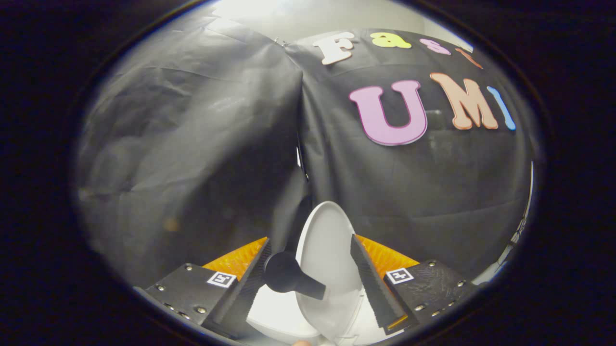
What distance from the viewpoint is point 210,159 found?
267mm

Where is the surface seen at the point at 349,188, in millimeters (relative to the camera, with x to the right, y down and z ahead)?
(160, 43, 650)

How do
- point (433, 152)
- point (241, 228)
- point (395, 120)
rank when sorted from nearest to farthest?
point (241, 228), point (433, 152), point (395, 120)

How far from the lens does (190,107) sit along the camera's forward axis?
0.255m

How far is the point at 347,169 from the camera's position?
2.144ft

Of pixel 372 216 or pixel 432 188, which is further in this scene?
pixel 372 216

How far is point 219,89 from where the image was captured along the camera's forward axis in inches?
12.39

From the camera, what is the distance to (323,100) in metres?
0.670

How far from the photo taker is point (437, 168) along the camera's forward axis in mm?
465

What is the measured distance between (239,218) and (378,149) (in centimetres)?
56.4

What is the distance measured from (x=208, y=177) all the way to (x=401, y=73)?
0.839m

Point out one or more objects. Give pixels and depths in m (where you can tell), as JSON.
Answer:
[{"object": "black cloth wall", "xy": [192, 144], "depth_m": 0.245}, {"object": "short stem", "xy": [288, 275]}]

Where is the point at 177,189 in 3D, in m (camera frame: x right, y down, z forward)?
(-0.248, 0.021, 0.214)

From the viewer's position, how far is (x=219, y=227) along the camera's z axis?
283mm

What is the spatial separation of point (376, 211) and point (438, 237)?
12.85 inches

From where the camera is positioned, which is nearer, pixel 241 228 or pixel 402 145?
pixel 241 228

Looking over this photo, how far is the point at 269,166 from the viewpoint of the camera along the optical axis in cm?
41.9

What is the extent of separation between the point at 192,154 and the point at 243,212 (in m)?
0.190
